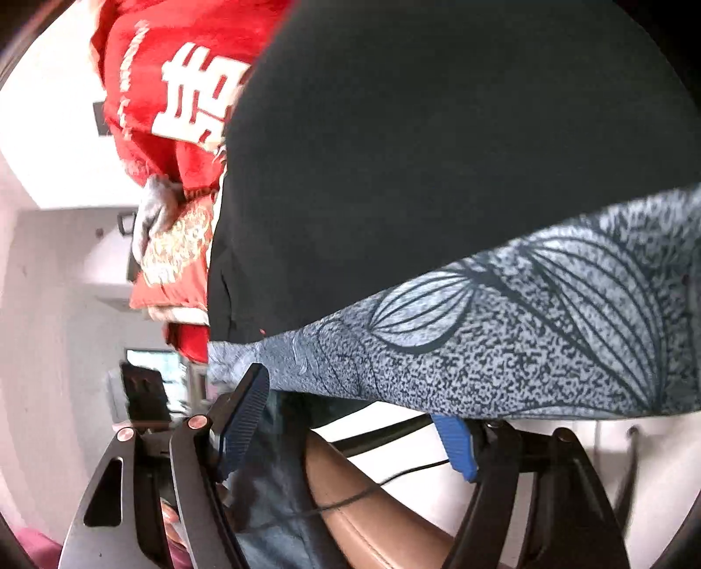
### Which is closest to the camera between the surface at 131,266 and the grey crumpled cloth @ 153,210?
the grey crumpled cloth @ 153,210

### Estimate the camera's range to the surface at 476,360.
2.5 inches

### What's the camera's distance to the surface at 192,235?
27.2 inches

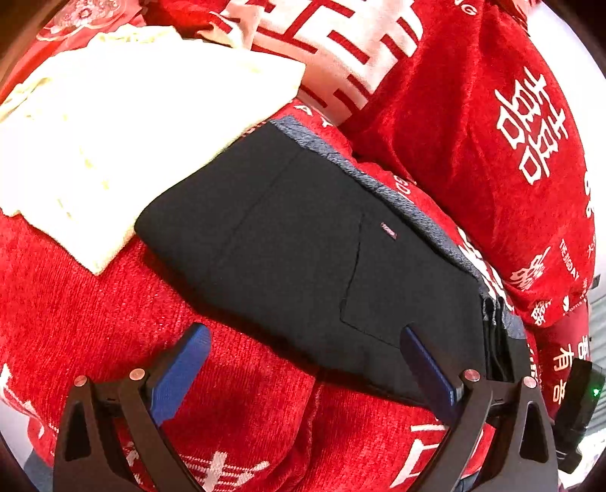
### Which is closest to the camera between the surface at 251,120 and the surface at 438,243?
the surface at 251,120

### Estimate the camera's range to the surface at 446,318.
7.9 inches

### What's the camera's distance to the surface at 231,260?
4.4 inches

